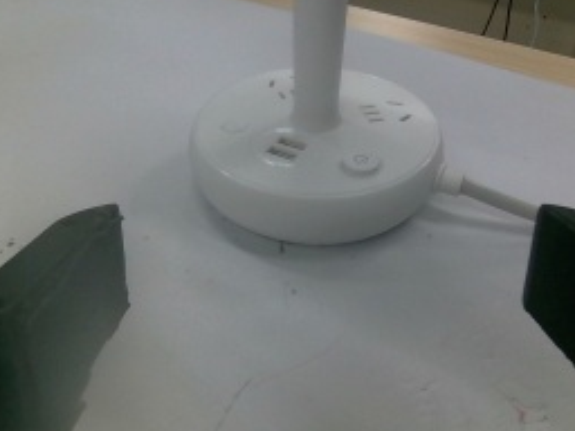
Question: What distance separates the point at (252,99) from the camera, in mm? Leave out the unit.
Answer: 239

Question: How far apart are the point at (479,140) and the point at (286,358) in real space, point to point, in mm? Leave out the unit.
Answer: 170

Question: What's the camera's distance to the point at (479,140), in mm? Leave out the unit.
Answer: 266

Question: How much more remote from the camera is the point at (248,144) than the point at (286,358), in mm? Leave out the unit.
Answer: 43

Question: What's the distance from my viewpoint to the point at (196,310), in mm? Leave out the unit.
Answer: 181

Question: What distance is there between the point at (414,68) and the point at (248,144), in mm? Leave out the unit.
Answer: 172

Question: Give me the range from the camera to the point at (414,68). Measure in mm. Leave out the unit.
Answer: 329

